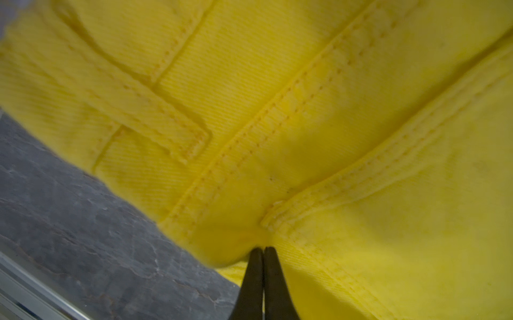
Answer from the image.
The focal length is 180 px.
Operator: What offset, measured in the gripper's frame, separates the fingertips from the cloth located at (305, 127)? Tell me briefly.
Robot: Go 0.8 in to the right, 2.5 in up and 0.5 in forward.
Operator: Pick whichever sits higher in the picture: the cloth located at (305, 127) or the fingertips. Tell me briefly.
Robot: The cloth located at (305, 127) is higher in the picture.
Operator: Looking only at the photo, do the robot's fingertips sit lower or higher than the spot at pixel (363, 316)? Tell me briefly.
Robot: In the photo, the robot's fingertips appear higher than the spot at pixel (363, 316).
